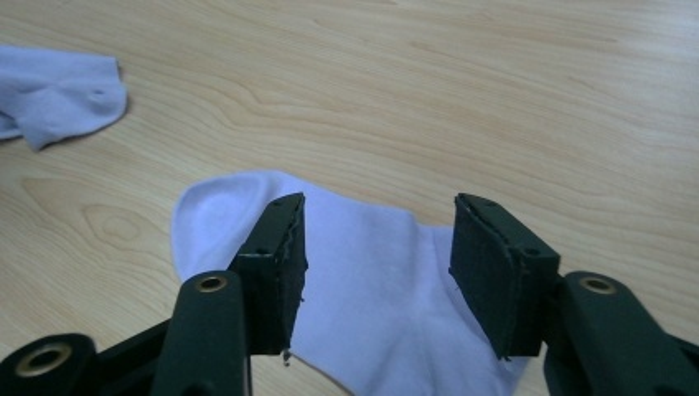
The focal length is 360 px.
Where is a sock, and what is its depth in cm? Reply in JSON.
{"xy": [389, 334], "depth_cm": 15.1}
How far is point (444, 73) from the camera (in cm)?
25.5
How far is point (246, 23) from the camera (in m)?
0.315
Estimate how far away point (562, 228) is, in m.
0.179
